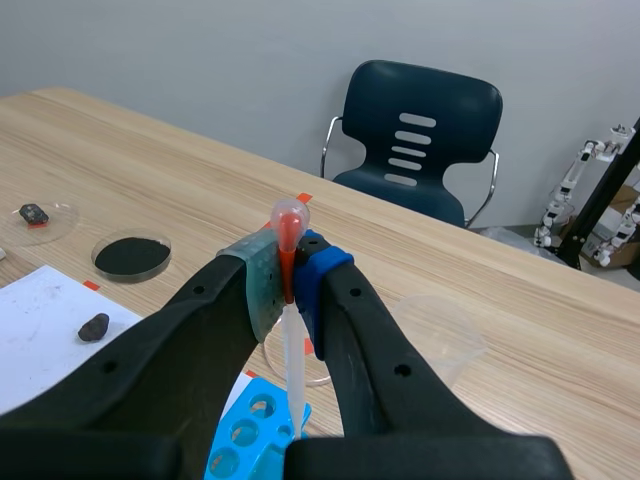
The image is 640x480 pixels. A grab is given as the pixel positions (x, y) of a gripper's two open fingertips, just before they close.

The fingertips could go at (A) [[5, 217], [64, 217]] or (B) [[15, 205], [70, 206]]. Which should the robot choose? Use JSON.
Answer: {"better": "A", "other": "misses"}

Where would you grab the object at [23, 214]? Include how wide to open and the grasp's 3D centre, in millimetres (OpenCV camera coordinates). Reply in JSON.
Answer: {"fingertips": [[14, 220], [54, 218]], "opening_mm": 45, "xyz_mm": [-377, -24, 499]}

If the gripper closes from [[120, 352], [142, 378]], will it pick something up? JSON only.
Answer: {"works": false, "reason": "misses"}

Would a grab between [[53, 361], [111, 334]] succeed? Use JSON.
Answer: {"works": false, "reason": "slips"}

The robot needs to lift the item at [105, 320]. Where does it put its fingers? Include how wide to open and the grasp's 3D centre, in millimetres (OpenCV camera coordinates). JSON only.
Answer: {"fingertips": [[68, 346], [123, 319]], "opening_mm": 52, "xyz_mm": [-227, 94, 384]}

